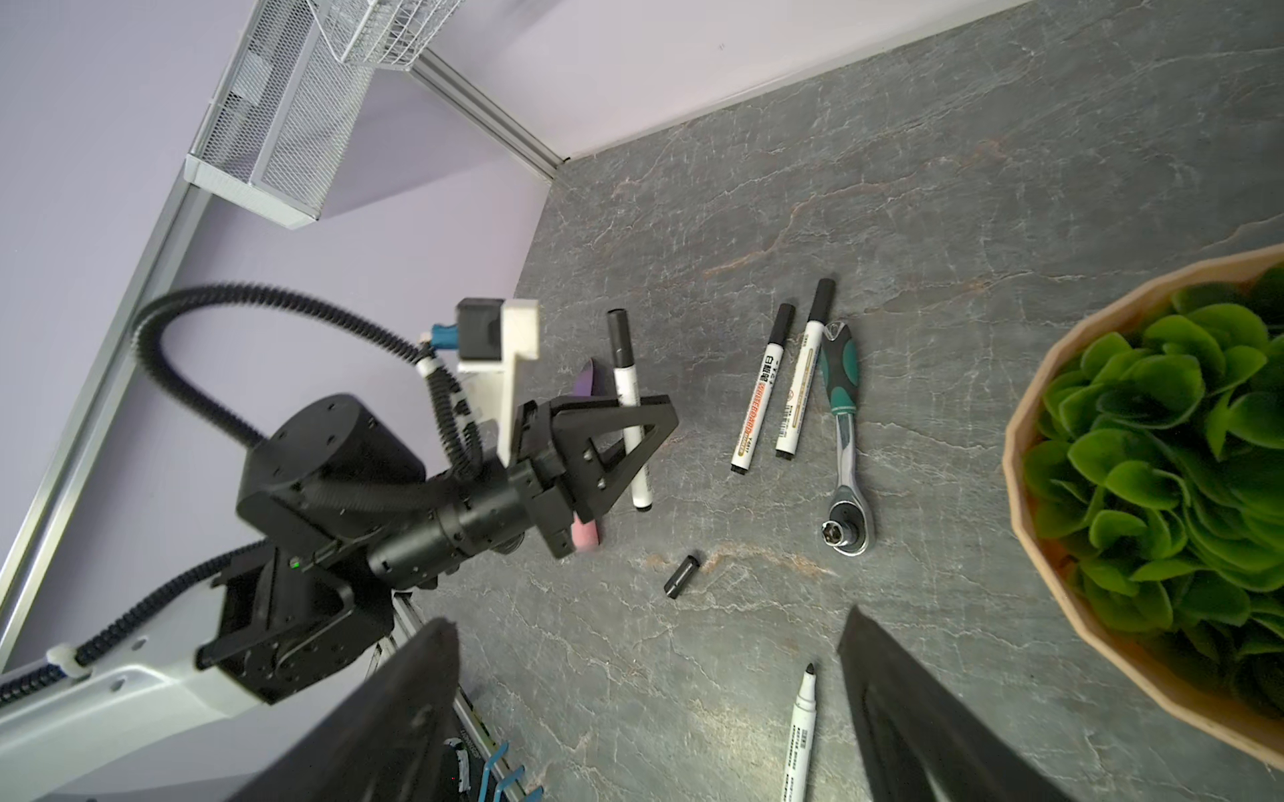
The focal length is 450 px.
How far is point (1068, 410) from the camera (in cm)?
16.1
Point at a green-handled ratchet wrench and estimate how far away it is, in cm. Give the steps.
Location: (849, 524)
Edge pixels: (846, 324), (847, 555)
Apparent size = sqrt((847 - 846)^2 + (555 - 324)^2) = 231 px
Actual size: about 14.9 cm
Depth = focal length * actual size / apparent size = 450 * 14.9 / 231 = 29.0 cm
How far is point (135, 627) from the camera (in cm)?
23.4
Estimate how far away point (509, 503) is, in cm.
25.4
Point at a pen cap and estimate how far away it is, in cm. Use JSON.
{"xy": [786, 307], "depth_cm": 37.1}
